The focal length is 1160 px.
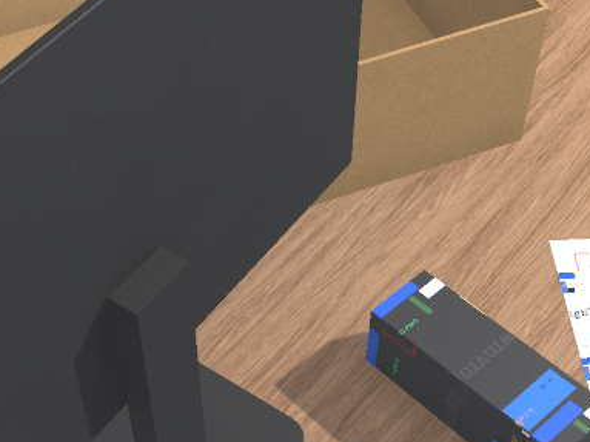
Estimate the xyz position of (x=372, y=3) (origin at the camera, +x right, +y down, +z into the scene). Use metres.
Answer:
(0.090, -0.257, 1.405)

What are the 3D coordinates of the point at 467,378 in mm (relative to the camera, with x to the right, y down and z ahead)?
(140, 129, 962)

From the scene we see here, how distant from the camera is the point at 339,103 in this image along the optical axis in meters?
0.941

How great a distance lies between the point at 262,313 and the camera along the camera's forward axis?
43.16 inches

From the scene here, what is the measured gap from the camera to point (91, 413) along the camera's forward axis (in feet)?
2.646

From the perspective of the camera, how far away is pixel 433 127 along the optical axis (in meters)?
1.181

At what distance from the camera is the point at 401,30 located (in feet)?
4.500

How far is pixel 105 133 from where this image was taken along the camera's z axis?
0.668 meters

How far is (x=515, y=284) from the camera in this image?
44.24 inches

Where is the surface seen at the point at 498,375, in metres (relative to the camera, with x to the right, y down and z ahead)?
(0.165, 0.126, 0.965)

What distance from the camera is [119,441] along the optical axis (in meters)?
0.988

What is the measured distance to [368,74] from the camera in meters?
1.089
